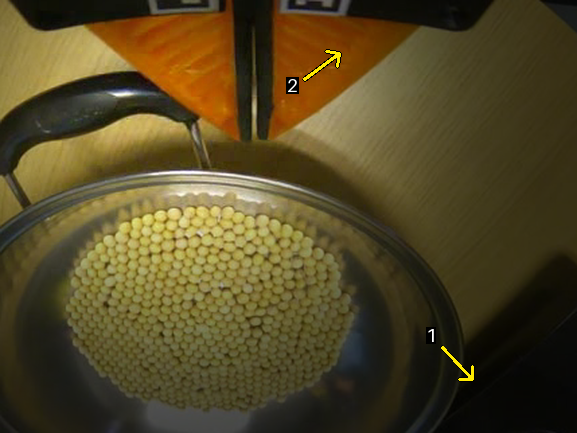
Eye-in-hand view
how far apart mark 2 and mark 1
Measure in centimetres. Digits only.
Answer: 24.3
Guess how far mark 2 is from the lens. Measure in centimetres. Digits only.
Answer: 10.5
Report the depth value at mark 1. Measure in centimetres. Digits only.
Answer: 24.7
